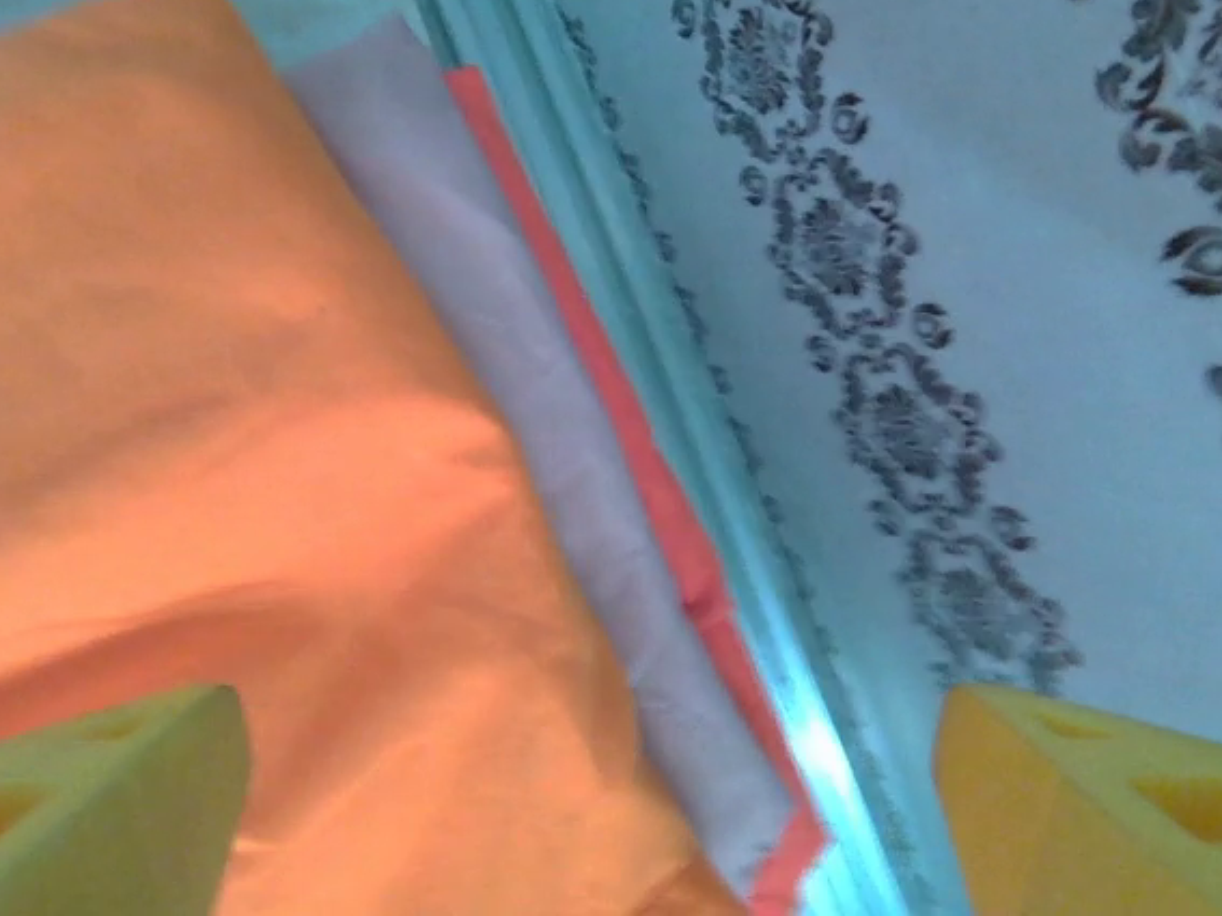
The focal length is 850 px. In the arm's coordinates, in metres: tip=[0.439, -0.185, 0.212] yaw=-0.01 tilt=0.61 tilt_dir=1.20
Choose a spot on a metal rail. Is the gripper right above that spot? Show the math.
Metal rail: pixel (611, 270)
Where the gripper would land: (474, 607)
Gap right in the picture ≈ 0.067 m
Gap up in the picture ≈ 0.118 m
Picture right, in the arm's axes = (cos(yaw), sin(yaw)) = (cos(-0.01), sin(-0.01)) = (1.000, -0.010)
Picture up, in the arm's axes = (-sin(yaw), cos(yaw)) = (0.010, 1.000)
Move = gap right × picture right + gap up × picture up = 0.067 × (1.000, -0.010) + 0.118 × (0.010, 1.000) = (0.068, 0.117) m
Target = tip + move = (0.439, -0.185) + (0.068, 0.117) = (0.507, -0.068) m
Distance to move = √(0.068² + 0.117²) = 0.135 m
Lined up (within 0.02 m)? 0.135 ≥ 0.02, so no
